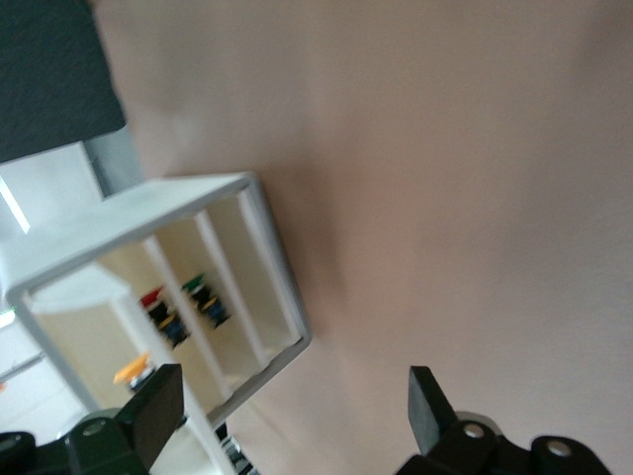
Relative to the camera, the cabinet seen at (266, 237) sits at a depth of 52.5 cm.
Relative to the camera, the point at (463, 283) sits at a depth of 34.1 cm.
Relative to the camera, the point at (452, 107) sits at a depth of 27.5 cm.
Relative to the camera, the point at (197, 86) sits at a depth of 50.9 cm.
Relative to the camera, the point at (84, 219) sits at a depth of 51.9 cm.
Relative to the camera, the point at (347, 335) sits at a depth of 52.3 cm.
